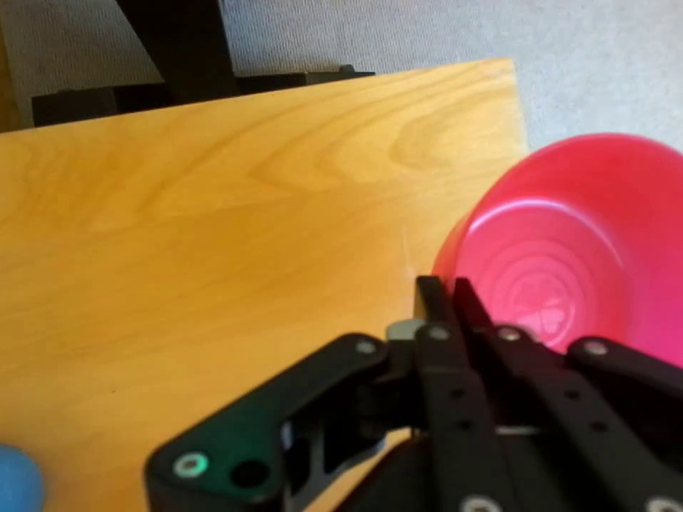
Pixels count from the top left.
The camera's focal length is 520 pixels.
Q: Looking from the camera, how much further away is pixel (x=71, y=28) than pixel (x=476, y=284)?
A: approximately 85.1 cm
Q: Is pixel (x=590, y=147) at less than 10 cm from the camera? Write 1 for yes and 0 for no.
A: 0
Q: Is the bowl at (x=676, y=264) more remote from the camera than pixel (x=165, y=201)? Write 1 for yes and 0 for no.
A: 0
